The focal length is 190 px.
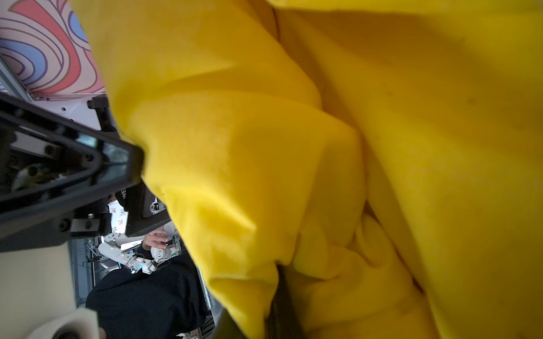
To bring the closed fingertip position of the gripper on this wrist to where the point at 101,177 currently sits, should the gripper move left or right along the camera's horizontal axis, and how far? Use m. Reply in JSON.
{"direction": "left", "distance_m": 0.069}

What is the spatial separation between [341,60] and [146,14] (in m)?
0.068

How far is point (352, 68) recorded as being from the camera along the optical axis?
61mm

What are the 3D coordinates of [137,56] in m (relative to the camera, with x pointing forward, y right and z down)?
(0.067, -0.045, -0.037)

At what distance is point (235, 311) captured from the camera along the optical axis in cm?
6.4

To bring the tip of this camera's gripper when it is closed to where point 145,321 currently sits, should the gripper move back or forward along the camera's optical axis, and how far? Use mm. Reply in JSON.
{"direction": "forward", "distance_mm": 684}

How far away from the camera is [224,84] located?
0.061 metres

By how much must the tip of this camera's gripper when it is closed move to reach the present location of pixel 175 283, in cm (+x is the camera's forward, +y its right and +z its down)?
(77.4, -41.0, 43.5)

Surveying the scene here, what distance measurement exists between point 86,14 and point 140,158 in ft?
0.181

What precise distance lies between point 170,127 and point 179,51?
0.078 ft

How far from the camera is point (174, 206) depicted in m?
0.076

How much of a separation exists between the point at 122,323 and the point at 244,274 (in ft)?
3.473

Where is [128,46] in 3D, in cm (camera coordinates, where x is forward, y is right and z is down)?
(6.8, -4.8, -4.1)

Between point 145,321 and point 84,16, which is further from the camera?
point 145,321

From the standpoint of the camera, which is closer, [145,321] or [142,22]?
[142,22]

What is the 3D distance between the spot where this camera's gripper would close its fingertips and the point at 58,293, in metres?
0.131

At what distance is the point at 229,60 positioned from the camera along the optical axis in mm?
62

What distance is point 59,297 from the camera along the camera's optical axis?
0.117m

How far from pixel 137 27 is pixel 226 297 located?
93 millimetres

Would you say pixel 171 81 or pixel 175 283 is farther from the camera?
pixel 175 283

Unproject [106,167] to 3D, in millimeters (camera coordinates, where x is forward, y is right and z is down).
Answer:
(79, -65, -1)

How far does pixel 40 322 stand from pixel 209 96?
0.502ft

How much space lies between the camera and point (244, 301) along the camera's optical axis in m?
0.065

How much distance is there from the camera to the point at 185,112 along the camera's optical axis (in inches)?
2.49

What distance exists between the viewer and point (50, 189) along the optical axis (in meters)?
0.084
